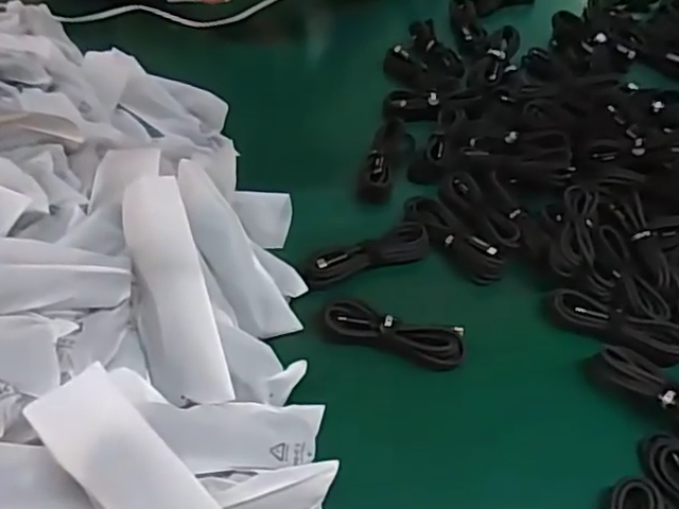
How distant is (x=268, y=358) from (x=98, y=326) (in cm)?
11.2

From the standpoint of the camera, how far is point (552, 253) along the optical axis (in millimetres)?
537

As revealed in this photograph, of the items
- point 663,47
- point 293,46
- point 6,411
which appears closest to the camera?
point 6,411

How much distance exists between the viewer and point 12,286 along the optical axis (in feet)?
1.290

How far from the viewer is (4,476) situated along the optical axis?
35.9cm

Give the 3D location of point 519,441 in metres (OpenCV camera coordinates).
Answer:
(0.141, 0.147, 0.505)

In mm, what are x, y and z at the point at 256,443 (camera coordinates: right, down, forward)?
(-53, 122, 422)

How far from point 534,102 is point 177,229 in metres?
0.419

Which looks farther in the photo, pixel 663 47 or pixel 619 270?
pixel 663 47

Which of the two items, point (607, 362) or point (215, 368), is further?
point (607, 362)

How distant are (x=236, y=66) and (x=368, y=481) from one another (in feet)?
2.319

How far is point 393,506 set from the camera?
1.675 ft

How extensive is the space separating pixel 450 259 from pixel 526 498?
0.204m

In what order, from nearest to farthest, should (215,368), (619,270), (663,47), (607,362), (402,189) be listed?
1. (215,368)
2. (607,362)
3. (619,270)
4. (402,189)
5. (663,47)

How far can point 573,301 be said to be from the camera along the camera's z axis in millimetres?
522

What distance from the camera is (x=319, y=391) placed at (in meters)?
0.529

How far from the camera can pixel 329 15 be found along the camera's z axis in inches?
40.56

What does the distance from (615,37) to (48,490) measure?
2.525 ft

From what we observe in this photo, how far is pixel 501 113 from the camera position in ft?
2.345

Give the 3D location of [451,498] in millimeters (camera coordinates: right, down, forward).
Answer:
(88, 192, 508)

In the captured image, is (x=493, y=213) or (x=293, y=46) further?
(x=293, y=46)

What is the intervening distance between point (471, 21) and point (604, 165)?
1.024 ft

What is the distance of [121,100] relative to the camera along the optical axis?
2.129 feet
